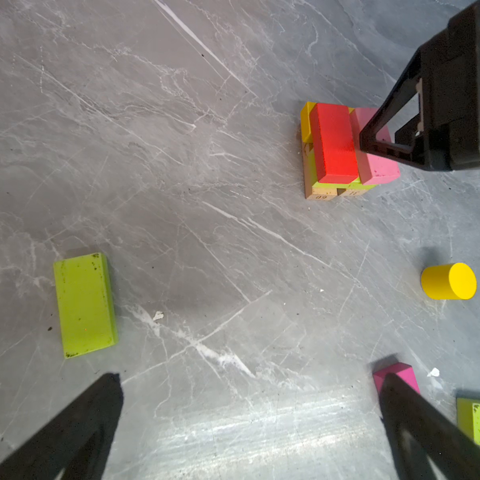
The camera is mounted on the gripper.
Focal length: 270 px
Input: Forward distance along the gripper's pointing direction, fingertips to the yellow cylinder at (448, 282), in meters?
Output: 0.128 meters
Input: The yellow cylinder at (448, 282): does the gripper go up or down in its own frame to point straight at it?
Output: down
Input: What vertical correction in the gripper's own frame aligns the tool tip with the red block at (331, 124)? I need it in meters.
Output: up by 0.065 meters
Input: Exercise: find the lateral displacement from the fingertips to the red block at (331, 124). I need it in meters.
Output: right by 0.068 meters
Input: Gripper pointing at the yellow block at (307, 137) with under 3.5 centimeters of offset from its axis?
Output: no
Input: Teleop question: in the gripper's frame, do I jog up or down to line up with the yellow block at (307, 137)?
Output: up
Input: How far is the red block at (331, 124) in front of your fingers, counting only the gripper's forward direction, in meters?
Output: 0.172 meters
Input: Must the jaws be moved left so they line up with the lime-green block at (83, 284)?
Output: yes
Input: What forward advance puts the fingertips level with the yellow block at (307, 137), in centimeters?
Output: 19.0 centimeters
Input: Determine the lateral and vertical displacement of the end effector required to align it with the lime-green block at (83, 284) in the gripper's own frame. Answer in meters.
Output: left by 0.112 meters / down by 0.022 meters
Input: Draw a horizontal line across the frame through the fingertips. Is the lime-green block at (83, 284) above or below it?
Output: above
